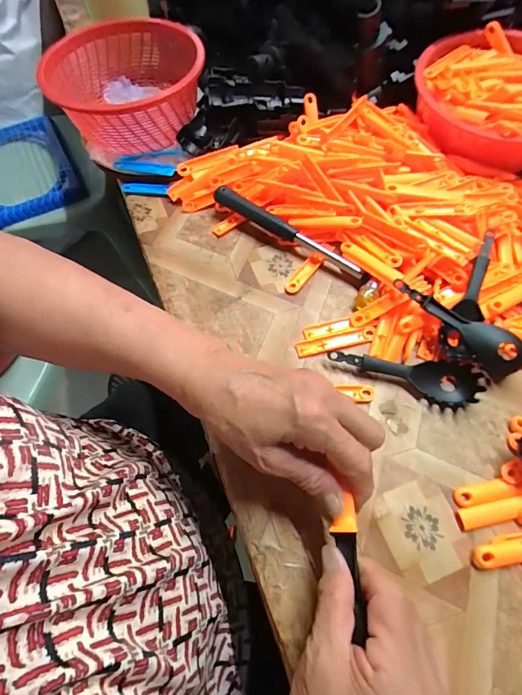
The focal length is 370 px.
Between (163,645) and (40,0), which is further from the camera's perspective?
(40,0)

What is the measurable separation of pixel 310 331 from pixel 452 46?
391 mm

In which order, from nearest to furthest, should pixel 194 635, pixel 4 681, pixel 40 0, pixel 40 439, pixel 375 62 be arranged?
pixel 4 681 → pixel 40 439 → pixel 194 635 → pixel 375 62 → pixel 40 0

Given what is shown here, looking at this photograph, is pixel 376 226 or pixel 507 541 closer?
pixel 507 541

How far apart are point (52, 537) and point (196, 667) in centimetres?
14.9

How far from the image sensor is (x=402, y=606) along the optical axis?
20.0 cm

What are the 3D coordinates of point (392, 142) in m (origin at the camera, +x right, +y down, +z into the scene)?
(0.138, -0.216, 0.390)

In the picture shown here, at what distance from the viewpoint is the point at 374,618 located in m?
0.199

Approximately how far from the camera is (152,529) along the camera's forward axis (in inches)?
10.53

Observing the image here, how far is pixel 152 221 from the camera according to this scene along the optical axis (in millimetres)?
424

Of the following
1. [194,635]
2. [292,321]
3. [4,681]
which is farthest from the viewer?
[292,321]

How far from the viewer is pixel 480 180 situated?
0.387 meters

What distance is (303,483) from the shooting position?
0.781ft

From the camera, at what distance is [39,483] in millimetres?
200

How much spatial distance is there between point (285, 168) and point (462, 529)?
1.213 ft

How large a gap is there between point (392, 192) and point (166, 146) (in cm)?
27.3

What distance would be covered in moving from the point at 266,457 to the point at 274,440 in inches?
0.56

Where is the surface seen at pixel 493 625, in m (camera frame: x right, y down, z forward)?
(0.154, 0.184, 0.246)

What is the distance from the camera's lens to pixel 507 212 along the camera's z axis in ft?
1.220

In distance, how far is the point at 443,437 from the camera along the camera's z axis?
1.000ft

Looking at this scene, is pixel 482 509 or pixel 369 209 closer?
pixel 482 509

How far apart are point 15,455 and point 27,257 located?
0.165 m

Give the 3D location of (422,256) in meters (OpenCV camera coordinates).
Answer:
(0.152, -0.086, 0.349)
